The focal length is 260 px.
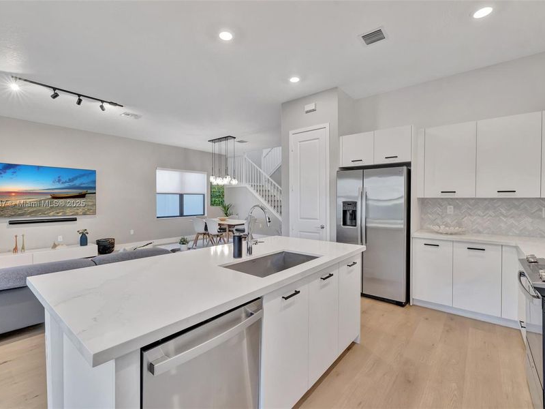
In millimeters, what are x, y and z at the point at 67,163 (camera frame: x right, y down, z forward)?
(-4348, -855, 5451)

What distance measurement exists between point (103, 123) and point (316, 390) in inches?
230

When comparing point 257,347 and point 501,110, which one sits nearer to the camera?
point 257,347

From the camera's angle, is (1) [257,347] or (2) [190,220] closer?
(1) [257,347]

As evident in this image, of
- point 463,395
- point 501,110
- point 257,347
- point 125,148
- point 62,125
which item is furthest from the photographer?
point 125,148

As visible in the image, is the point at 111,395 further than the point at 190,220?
No

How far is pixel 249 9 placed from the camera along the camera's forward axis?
6.84 ft

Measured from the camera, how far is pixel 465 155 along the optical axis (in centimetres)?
299

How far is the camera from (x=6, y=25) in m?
2.23

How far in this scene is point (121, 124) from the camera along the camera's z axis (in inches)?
207

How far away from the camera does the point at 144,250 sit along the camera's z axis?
9.41 feet

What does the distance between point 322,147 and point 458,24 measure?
183cm

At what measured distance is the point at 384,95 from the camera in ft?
12.4

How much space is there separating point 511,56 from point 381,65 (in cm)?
134

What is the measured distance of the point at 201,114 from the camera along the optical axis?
4701 mm

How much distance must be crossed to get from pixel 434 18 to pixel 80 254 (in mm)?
6504

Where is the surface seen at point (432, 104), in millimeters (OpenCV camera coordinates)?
(2072, -1296, 3419)

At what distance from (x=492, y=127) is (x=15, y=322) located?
16.8 feet

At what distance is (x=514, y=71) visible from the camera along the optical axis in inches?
116

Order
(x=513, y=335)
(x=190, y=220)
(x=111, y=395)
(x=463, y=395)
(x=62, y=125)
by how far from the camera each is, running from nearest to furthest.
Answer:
(x=111, y=395), (x=463, y=395), (x=513, y=335), (x=62, y=125), (x=190, y=220)

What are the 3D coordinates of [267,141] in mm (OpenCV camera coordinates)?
(-145, -1683, 6972)

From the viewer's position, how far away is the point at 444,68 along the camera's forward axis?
310 centimetres

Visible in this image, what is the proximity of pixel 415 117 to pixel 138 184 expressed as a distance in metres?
6.22
